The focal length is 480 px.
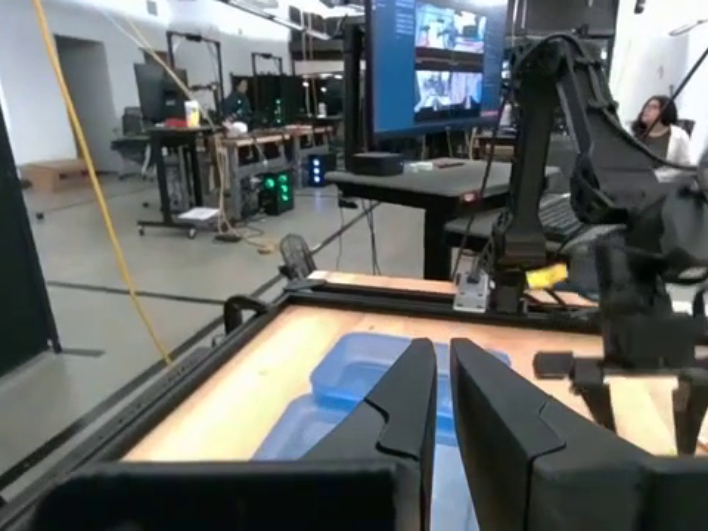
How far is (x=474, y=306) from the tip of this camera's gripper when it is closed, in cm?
65.9

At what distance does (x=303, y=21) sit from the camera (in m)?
5.24

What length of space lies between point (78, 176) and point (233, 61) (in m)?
2.12

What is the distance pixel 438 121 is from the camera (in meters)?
1.33

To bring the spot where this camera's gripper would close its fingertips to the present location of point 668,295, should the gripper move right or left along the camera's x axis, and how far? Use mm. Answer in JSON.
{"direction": "right", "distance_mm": 247}

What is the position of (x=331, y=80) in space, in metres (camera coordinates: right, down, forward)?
(-0.241, -2.034, 5.301)

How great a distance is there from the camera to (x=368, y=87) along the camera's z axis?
1.12 meters

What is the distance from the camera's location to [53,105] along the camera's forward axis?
209.65 inches

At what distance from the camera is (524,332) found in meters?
0.69

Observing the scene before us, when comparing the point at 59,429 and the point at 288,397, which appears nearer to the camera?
the point at 288,397

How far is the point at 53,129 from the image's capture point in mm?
5356

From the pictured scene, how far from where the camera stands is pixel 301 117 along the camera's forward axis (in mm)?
5264

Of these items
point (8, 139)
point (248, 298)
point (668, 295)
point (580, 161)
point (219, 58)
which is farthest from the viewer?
point (219, 58)

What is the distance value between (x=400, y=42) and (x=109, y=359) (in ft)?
6.46

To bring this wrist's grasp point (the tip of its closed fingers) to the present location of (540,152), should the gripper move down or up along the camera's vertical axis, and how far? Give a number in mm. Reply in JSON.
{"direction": "up", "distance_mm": 174}

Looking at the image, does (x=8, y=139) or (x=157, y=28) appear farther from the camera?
(x=157, y=28)

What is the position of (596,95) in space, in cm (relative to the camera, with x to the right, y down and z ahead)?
(25.3, -17.8, 47.8)

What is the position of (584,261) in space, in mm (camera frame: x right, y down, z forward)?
(216, -4, 430)

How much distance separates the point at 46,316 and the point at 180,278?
98.5 centimetres

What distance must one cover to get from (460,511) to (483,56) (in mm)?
1345

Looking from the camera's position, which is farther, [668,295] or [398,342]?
[398,342]

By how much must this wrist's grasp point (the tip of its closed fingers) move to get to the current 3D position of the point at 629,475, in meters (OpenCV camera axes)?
(0.003, -0.003, -0.071)

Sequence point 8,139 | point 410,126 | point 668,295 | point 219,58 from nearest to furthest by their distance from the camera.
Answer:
point 668,295, point 410,126, point 8,139, point 219,58

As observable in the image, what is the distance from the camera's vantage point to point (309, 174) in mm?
5350

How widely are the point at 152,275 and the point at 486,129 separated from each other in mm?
2581

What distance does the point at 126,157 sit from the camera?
17.526ft

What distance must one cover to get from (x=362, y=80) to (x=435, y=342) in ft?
2.58
